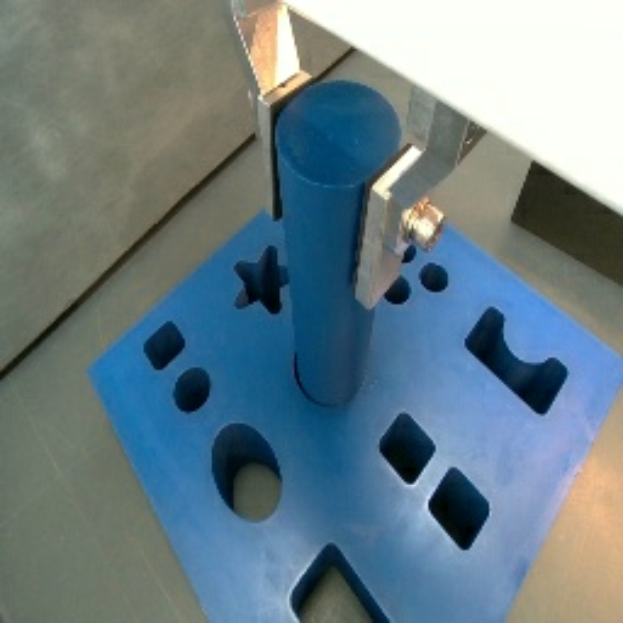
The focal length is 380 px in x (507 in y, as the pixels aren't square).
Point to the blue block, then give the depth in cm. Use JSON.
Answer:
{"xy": [171, 414], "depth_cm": 21.7}

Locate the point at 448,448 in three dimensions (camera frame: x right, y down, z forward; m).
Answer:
(0.075, 0.052, 0.197)

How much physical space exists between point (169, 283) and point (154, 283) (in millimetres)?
13

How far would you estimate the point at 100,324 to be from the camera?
1.019 feet

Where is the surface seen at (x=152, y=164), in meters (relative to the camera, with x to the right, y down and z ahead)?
(-0.136, -0.101, 0.339)

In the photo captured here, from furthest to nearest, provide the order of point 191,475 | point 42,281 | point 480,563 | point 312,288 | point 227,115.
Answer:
1. point 227,115
2. point 42,281
3. point 191,475
4. point 480,563
5. point 312,288

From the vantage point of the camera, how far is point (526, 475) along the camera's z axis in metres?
0.188

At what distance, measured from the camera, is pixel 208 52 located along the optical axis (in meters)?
0.365

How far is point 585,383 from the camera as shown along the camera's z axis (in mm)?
207

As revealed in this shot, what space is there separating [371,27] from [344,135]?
0.041 metres

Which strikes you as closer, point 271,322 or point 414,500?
point 414,500

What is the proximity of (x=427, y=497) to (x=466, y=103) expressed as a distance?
0.500 ft

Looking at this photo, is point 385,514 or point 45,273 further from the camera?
point 45,273

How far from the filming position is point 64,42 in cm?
30.4

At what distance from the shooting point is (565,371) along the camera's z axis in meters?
0.212

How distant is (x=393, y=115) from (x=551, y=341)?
0.159 metres

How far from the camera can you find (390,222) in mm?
115

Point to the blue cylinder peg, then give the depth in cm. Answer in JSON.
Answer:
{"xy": [329, 232], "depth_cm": 12.5}

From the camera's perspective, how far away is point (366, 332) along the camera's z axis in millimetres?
175
